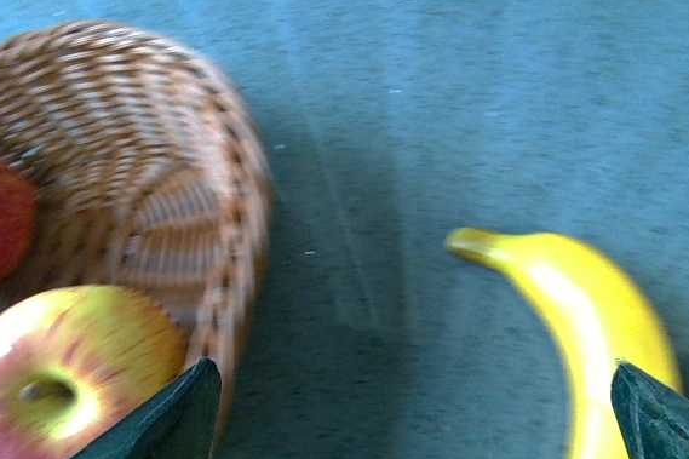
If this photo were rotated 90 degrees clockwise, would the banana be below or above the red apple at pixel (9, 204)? below
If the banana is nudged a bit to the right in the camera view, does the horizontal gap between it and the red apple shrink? no
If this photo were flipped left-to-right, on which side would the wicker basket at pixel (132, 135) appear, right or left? right
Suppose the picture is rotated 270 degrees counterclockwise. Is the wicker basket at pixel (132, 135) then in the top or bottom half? top
